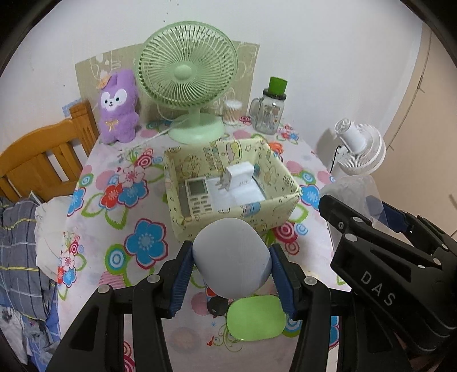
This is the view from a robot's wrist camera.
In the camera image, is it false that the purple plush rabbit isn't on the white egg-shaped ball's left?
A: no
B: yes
B
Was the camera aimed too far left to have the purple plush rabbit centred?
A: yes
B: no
B
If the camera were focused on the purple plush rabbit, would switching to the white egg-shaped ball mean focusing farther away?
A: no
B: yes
A
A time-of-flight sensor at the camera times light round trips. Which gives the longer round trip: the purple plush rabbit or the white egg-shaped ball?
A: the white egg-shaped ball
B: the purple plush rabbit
B
